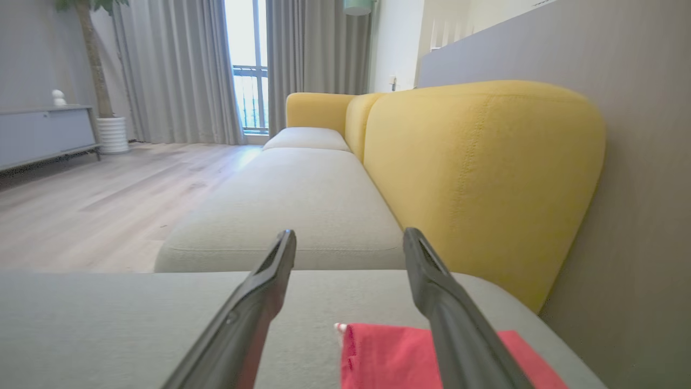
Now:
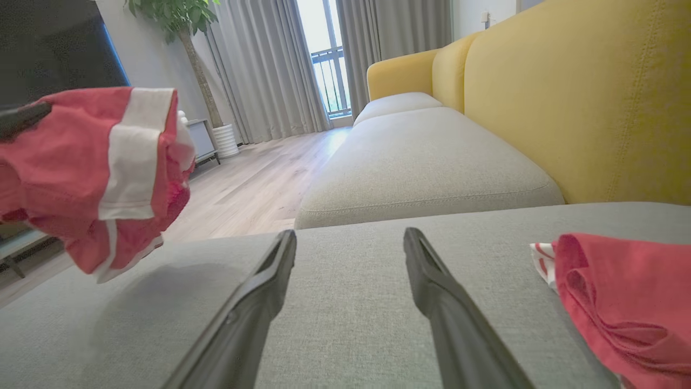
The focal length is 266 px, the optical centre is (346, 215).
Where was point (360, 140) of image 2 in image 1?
[256, 172]
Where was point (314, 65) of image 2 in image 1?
[235, 77]
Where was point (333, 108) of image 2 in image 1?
[250, 124]
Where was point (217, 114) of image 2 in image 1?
[108, 103]
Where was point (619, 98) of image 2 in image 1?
[449, 188]
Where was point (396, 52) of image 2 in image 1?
[318, 86]
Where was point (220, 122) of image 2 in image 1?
[110, 112]
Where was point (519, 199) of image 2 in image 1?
[375, 257]
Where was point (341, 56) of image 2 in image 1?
[265, 76]
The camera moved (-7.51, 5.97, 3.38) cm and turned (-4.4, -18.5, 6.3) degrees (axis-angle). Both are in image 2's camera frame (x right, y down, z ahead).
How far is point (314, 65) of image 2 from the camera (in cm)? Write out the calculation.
Match in image 1: (235, 77)
Lens distortion: small
Corrected for the turn = (235, 77) rotated by (4.4, 18.5, -6.3) degrees = (310, 71)
Parallax in y = 71 − 65 = 6 px, too small to triangulate
Estimated depth ≈ 343.5 cm
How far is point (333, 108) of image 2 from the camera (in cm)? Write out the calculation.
Match in image 1: (250, 124)
Lens distortion: small
Corrected for the turn = (250, 124) rotated by (4.4, 18.5, -6.3) degrees = (328, 113)
Parallax in x = 328 − 333 = -5 px, too small to triangulate
Estimated depth ≈ 368.4 cm
